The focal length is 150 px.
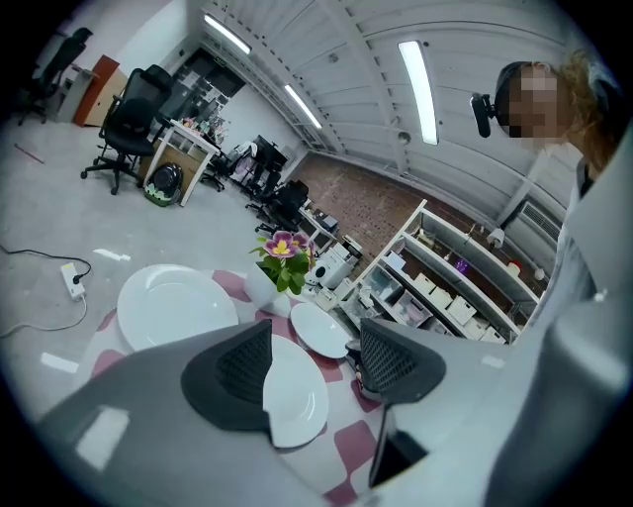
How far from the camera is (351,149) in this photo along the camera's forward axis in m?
3.55

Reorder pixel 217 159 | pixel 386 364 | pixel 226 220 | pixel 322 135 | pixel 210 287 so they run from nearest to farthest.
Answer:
pixel 386 364
pixel 210 287
pixel 226 220
pixel 217 159
pixel 322 135

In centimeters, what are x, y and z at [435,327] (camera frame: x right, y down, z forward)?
(122.5, 80.9, 122.1)

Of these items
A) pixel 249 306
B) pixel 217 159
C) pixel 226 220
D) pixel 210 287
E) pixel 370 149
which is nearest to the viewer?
pixel 210 287

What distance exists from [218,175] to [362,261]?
3.56m

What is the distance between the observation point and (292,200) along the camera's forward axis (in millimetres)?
2553

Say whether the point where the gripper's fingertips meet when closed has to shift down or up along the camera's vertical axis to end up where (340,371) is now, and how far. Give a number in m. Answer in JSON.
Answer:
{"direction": "down", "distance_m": 0.180}

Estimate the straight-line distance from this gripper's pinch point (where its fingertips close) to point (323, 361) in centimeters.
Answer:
20.0

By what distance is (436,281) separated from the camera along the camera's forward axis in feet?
5.92

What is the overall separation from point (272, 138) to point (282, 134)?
12.88 inches

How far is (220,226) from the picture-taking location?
5.420 feet

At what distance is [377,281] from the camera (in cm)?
174.8

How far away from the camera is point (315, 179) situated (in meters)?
4.09

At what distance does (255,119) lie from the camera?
10.396 ft

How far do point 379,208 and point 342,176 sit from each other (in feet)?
4.68

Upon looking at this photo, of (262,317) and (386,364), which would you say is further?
(262,317)

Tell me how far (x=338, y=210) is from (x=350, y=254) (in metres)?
1.39

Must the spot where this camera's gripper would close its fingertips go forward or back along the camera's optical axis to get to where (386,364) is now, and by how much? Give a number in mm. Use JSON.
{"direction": "back", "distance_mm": 38}

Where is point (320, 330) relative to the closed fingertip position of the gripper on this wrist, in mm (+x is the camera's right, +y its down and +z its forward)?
(-2, 131, 209)

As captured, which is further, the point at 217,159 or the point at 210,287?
the point at 217,159

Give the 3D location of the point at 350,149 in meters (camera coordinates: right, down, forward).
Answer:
(0.884, -2.754, 3.587)

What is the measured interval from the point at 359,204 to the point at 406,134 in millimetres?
1641

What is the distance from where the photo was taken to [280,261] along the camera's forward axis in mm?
223

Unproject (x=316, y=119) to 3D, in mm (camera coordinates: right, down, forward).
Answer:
(-27, -2874, 2676)

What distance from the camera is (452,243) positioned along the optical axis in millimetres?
1651

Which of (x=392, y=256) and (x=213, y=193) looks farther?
(x=213, y=193)

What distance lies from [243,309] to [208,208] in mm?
2174
